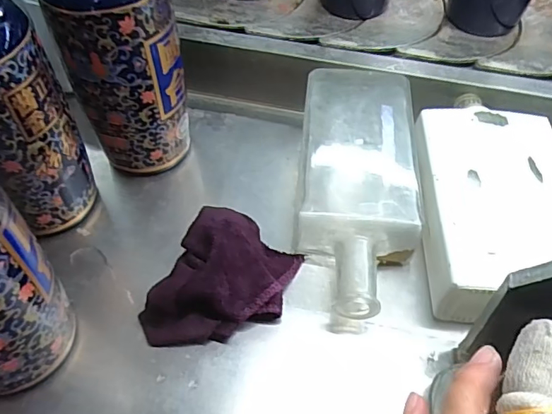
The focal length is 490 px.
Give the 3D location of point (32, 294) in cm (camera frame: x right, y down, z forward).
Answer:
(-12.9, 4.6, 25.9)

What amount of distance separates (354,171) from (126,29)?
7.18 inches

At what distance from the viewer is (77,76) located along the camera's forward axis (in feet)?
1.11

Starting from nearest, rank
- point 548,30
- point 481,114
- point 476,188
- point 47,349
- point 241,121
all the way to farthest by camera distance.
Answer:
point 47,349 → point 476,188 → point 481,114 → point 241,121 → point 548,30

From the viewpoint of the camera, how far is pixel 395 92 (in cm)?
41.6

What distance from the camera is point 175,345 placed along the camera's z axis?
324 millimetres

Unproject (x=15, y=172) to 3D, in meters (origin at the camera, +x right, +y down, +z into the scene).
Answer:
(-0.167, -0.022, 0.313)

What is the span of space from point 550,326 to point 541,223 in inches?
5.77

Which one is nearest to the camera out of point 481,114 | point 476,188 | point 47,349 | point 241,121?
point 47,349

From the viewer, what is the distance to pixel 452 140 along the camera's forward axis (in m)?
0.39

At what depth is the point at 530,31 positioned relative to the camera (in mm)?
512

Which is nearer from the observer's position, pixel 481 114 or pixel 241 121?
pixel 481 114

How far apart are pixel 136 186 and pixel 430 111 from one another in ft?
0.84

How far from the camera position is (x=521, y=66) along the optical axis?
0.47 meters

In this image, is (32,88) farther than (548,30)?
No

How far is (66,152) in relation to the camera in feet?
1.10

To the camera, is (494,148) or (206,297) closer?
(206,297)

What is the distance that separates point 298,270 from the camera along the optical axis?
0.36 meters

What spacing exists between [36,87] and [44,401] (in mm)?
194

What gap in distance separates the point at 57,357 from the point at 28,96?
16.0 cm

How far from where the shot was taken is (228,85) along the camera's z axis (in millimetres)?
613

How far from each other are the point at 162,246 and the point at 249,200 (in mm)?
82

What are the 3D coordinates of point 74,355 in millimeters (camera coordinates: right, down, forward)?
(-133, 98, 323)
